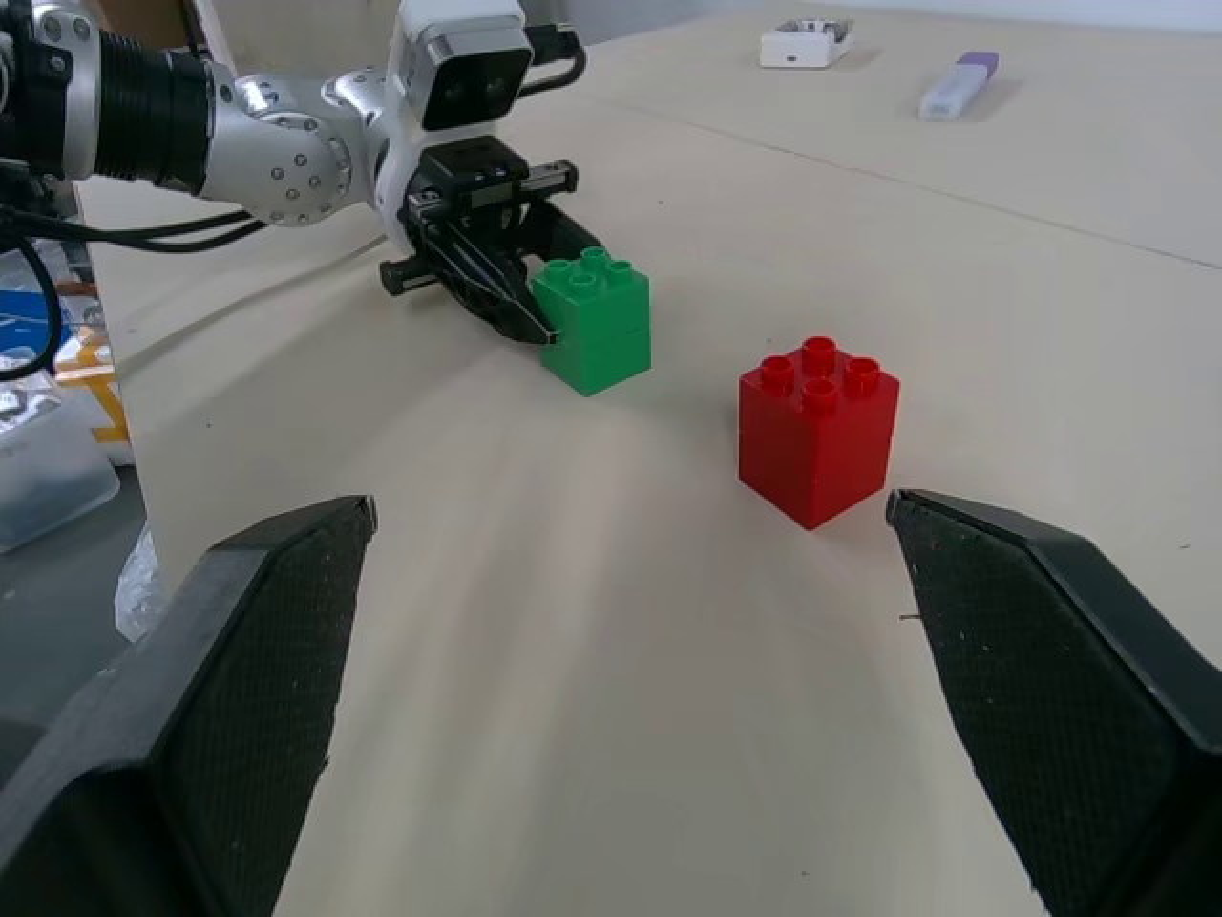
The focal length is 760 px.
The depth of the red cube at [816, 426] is 19.5 cm.
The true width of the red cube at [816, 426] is 4.3 cm.
